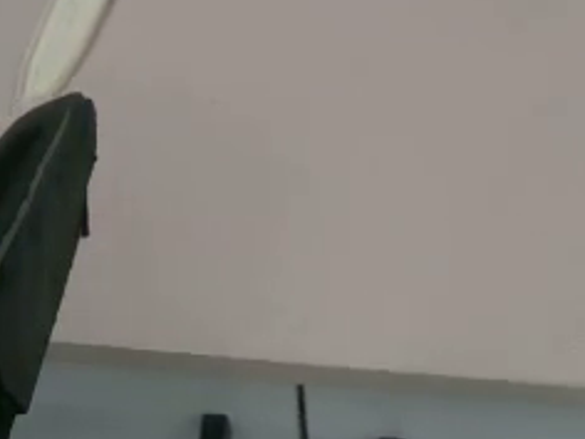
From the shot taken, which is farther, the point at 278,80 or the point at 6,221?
the point at 278,80

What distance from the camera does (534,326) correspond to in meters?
0.286

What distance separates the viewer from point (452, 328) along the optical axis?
0.287 m

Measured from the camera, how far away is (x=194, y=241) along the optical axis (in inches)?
12.12

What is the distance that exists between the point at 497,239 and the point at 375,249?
0.046 m

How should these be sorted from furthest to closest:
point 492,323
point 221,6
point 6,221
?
1. point 221,6
2. point 492,323
3. point 6,221

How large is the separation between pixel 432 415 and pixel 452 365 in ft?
0.178

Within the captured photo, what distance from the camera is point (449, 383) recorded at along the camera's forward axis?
28.7 centimetres

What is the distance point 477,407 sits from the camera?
12.38 inches

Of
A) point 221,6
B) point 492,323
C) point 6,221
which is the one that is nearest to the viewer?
point 6,221

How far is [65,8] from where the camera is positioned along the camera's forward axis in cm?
36.6

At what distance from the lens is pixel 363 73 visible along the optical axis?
0.345m

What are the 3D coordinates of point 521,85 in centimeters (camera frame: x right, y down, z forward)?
(9.8, -5.7, 34.0)

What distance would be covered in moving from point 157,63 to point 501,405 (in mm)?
199

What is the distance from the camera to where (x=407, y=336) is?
0.287m

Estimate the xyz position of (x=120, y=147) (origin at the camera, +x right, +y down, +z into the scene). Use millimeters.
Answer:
(-69, -29, 331)

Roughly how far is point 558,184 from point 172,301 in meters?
0.153

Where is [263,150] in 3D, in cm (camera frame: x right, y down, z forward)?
(-1.1, -2.8, 32.6)

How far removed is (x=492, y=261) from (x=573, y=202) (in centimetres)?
4.3

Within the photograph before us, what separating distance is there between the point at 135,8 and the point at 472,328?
8.19 inches

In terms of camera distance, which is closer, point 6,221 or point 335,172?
point 6,221

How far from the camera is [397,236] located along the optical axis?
0.999ft

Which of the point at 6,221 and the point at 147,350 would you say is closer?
the point at 6,221
